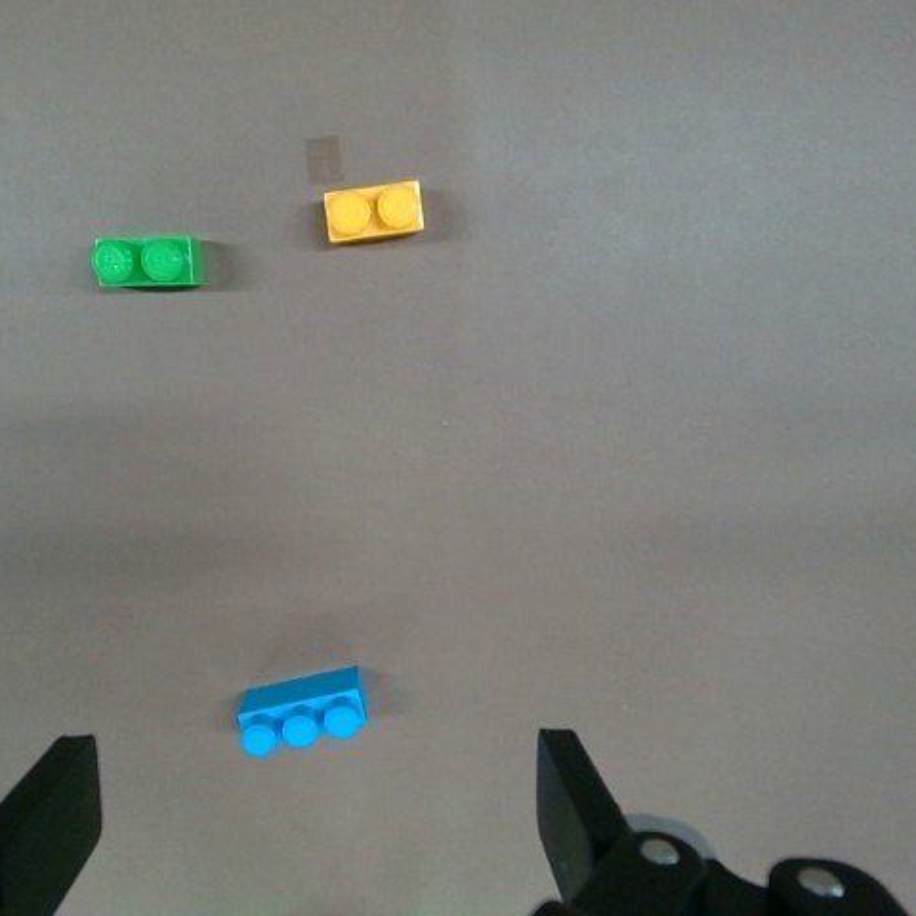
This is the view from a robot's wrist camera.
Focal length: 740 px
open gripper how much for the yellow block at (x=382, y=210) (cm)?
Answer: Roughly 3.2 cm.
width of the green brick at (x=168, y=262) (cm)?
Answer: roughly 3.1 cm
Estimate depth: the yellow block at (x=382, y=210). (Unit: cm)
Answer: Its depth is about 47.3 cm.
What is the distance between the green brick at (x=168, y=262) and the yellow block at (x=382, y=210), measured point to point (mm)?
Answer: ~140 mm
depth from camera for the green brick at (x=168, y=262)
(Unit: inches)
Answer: Depth: 18.5 in.
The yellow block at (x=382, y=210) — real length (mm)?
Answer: close to 60 mm
